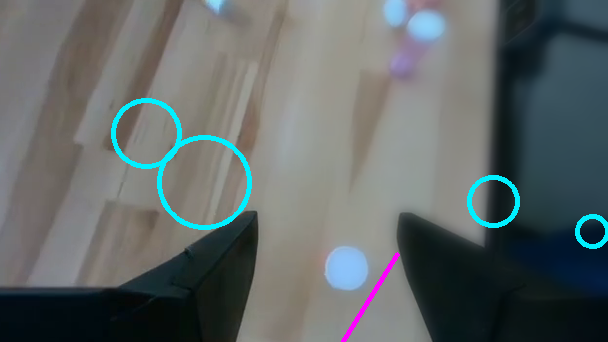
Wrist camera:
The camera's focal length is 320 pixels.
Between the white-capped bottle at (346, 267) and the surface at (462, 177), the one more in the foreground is the white-capped bottle at (346, 267).
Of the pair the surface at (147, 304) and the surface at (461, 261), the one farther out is the surface at (461, 261).
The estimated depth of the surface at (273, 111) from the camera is 11.2 in.
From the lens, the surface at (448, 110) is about 11.8 in away.
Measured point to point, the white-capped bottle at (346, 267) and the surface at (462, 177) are 6.4 in apart.
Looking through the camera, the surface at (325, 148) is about 11.1 in away.
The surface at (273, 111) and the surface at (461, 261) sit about 9.3 in from each other.
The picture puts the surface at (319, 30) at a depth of 12.2 in.
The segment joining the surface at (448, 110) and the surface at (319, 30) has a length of 5.8 in.
